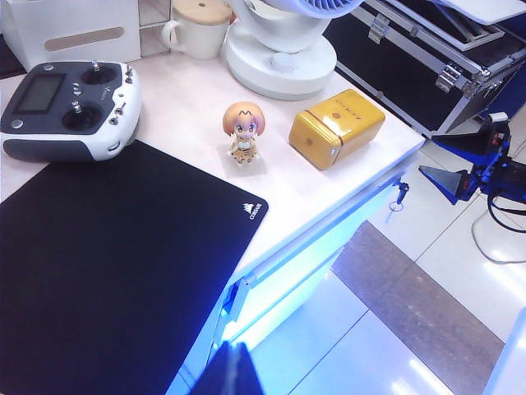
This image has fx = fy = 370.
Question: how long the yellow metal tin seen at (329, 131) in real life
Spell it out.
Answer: fourteen centimetres

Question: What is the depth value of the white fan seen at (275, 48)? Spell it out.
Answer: sixty-four centimetres

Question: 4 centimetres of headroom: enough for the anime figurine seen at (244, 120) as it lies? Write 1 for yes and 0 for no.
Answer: 0

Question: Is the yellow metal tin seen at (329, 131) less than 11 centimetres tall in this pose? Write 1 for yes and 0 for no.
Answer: 1

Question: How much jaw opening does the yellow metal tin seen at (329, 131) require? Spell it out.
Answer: nine centimetres

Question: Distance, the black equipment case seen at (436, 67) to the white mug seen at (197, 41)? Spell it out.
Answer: one hundred thirty-two centimetres

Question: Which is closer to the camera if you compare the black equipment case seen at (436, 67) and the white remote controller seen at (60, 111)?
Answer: the white remote controller

